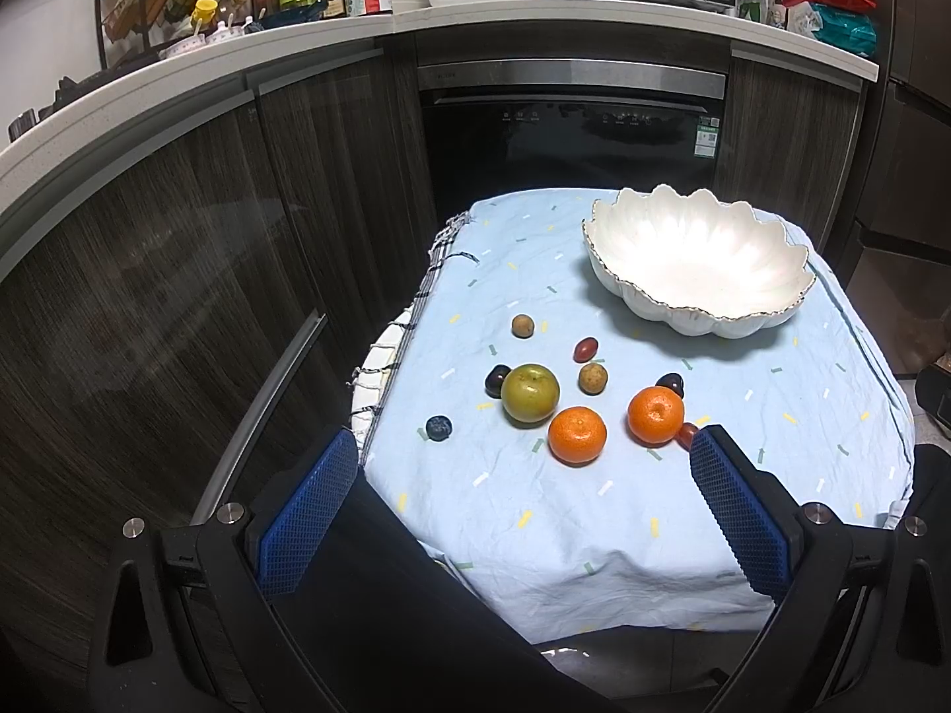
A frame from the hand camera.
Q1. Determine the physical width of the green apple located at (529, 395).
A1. 4.7 cm

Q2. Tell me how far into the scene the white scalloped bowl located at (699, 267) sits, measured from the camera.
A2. 49.3 cm

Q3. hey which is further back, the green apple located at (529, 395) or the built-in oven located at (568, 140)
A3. the built-in oven

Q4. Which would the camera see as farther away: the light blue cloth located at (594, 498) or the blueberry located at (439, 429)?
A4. the blueberry

